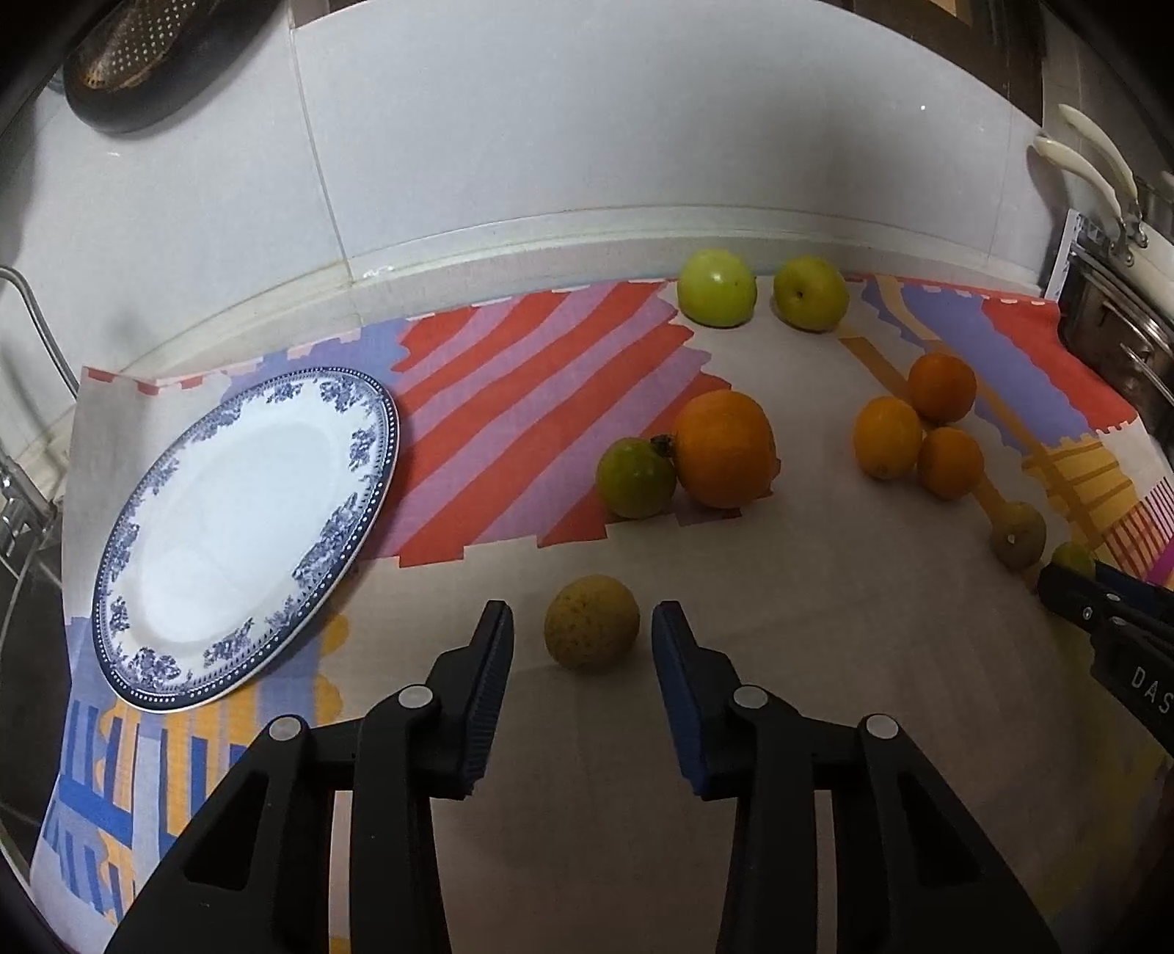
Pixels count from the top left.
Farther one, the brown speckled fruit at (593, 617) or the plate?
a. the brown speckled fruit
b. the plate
b. the plate

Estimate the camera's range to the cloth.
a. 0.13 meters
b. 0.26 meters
a. 0.13 meters

